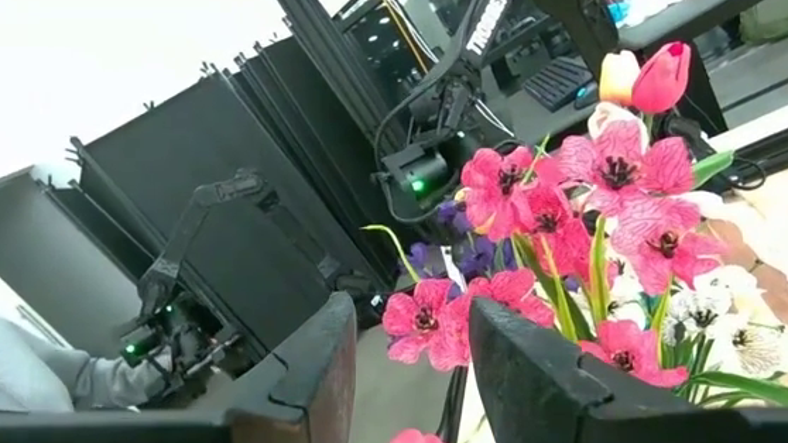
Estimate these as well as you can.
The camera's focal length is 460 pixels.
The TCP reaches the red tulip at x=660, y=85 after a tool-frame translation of 18.3 centimetres to the right, 4.2 centimetres up and 23.0 centimetres forward.
